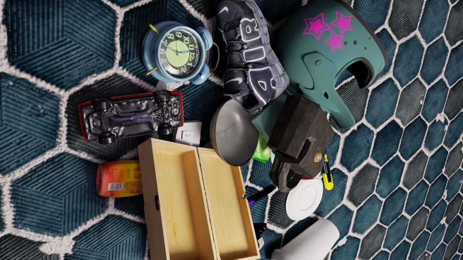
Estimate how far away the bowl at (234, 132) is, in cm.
74.4
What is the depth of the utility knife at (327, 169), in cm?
102.1
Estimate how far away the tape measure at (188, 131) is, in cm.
71.9
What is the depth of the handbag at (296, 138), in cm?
76.2
